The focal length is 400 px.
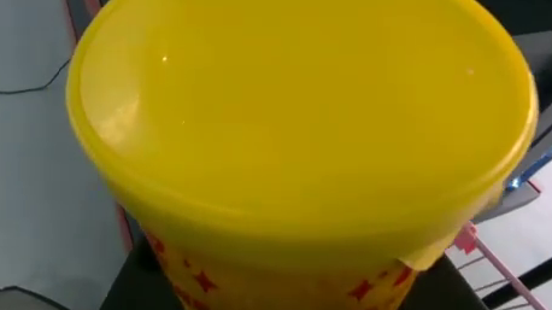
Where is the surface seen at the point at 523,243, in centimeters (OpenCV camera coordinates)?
(81.6, 29.4, 138.4)

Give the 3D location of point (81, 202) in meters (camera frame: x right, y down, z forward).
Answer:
(-0.554, 0.134, 1.084)

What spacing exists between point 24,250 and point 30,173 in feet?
0.785

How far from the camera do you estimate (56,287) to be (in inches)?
37.21

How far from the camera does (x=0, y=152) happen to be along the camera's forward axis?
112.1 centimetres

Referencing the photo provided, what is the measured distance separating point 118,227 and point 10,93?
0.621m

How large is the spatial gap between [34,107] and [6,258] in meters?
0.506

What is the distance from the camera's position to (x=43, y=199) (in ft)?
3.498

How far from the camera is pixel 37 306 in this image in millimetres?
703

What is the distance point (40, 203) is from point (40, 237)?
104 mm

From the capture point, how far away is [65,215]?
105.3cm

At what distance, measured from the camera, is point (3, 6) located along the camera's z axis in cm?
145.0

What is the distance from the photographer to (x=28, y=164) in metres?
1.115

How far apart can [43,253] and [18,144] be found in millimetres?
378

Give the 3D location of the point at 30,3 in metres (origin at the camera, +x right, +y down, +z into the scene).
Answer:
(-0.956, -0.593, 1.485)

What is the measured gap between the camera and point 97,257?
1004 millimetres

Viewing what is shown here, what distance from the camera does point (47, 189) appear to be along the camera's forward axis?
3.556 feet

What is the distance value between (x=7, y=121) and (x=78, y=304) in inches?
25.35
